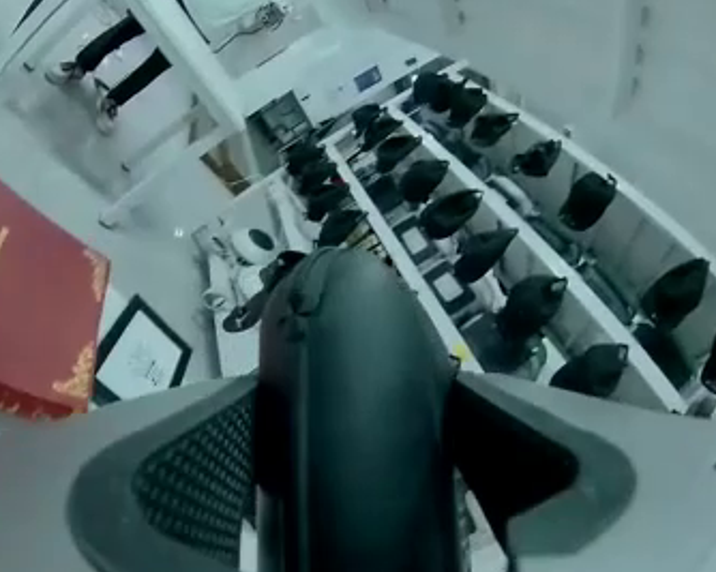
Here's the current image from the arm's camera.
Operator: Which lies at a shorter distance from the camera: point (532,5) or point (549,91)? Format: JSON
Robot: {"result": "point (532,5)"}
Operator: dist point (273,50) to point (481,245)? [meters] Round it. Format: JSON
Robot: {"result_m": 4.0}
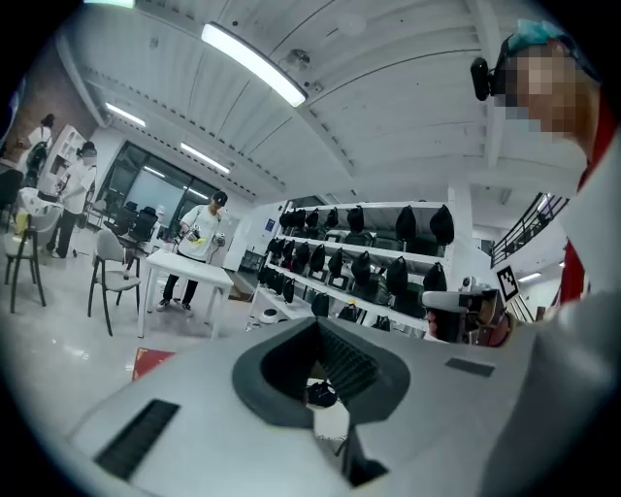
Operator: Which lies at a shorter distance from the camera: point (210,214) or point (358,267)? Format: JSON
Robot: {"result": "point (358,267)"}
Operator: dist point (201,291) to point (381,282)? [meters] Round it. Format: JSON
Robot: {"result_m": 3.1}
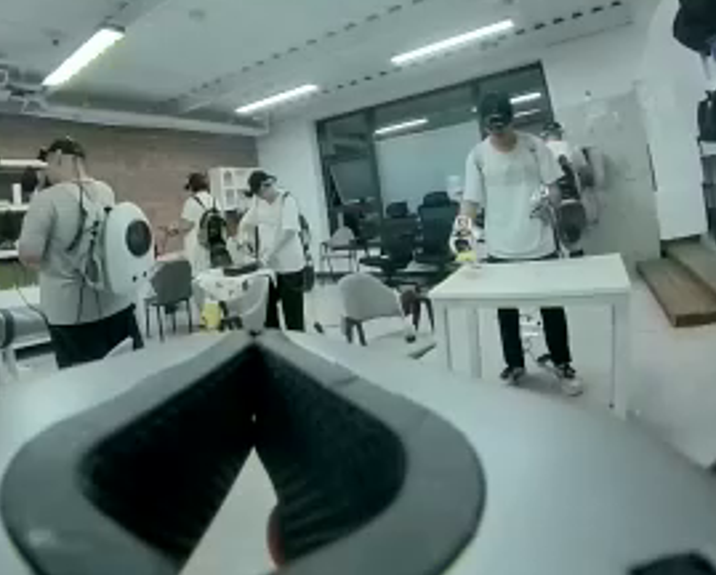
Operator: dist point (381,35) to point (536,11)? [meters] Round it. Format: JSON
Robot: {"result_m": 1.9}
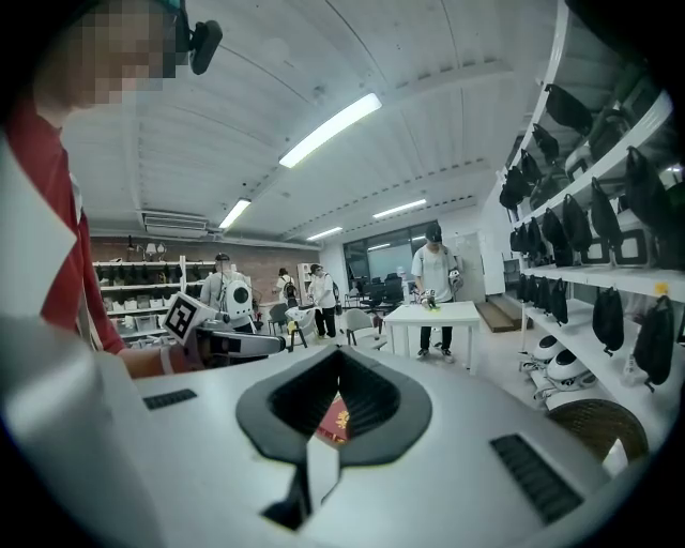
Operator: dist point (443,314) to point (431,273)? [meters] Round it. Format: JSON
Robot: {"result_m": 0.6}
